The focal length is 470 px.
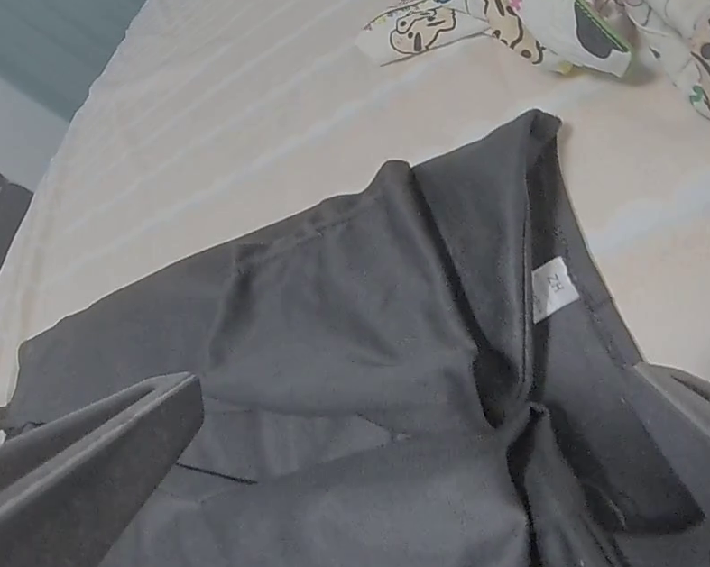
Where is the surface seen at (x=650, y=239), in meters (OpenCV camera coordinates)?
(0.112, -0.012, 0.158)

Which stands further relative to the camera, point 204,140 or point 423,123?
point 204,140

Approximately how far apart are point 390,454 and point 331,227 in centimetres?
12.8

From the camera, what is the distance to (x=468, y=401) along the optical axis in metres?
0.17

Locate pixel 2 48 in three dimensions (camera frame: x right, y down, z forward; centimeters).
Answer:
(-177.2, -100.9, 179.9)

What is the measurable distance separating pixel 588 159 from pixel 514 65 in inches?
3.12

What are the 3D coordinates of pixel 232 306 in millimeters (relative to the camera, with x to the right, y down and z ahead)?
(-74, 16, 289)

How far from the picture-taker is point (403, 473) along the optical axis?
0.18 m

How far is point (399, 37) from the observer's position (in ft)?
0.90

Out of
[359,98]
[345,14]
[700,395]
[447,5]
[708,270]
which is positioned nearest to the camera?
[700,395]

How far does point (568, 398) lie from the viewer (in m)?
0.16

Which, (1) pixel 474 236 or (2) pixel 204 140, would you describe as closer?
(1) pixel 474 236

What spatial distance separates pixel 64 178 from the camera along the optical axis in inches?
31.90

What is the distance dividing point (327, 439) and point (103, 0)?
211.0cm

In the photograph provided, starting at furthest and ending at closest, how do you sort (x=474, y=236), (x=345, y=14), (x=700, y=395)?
(x=345, y=14) > (x=474, y=236) > (x=700, y=395)

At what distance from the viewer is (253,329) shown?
0.898 ft

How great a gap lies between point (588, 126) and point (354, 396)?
0.16 m

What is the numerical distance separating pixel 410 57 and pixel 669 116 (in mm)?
177

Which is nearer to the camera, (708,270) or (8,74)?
(708,270)

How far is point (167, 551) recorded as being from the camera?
0.25 meters

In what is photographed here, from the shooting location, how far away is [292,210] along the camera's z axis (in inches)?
12.12

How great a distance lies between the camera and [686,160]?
6.08 inches

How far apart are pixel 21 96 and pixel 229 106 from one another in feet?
8.01
